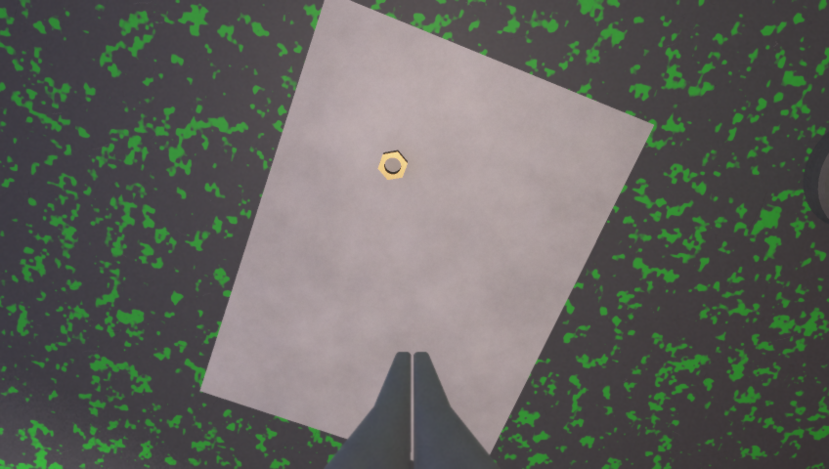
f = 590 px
The gripper's vertical error to the surface at x=632, y=161, expressed in its own frame, is 5 mm up.
The distance between the lens and the nut at pixel x=392, y=174 is 433 mm.
Distance from the fingertips to the surface at x=450, y=233: 302 mm.
From the lens, the surface at x=632, y=161 is about 441 mm away.
The TCP must translate sideways to align with the nut at pixel x=392, y=174, by 15 mm to the left.
The Euclidean distance from the gripper fingertips to the surface at x=759, y=202 is 399 mm.
